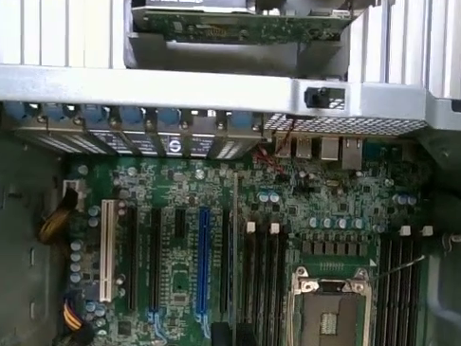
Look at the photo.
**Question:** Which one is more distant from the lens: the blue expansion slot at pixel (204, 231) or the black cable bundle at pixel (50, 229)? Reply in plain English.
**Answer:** Of the blue expansion slot at pixel (204, 231) and the black cable bundle at pixel (50, 229), the more remote from the camera is the blue expansion slot.

